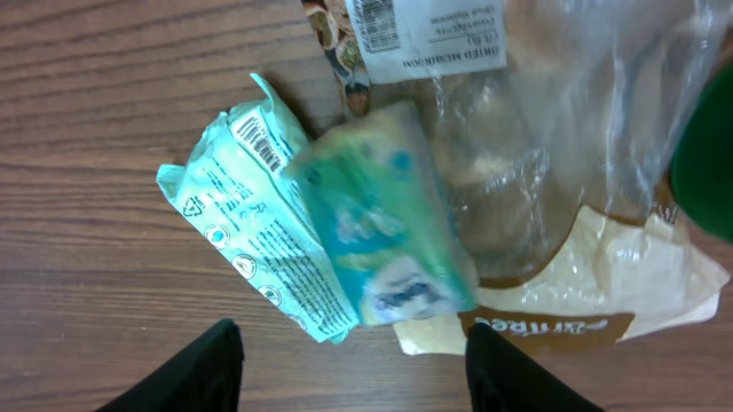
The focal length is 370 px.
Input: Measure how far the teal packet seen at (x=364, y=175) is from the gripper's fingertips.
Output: Roughly 5.1 centimeters.
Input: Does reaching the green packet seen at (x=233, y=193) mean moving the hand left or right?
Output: Left.
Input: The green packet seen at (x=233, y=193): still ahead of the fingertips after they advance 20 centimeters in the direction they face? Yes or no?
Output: No.
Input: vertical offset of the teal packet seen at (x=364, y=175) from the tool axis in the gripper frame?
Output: Up by 3.0 centimeters.
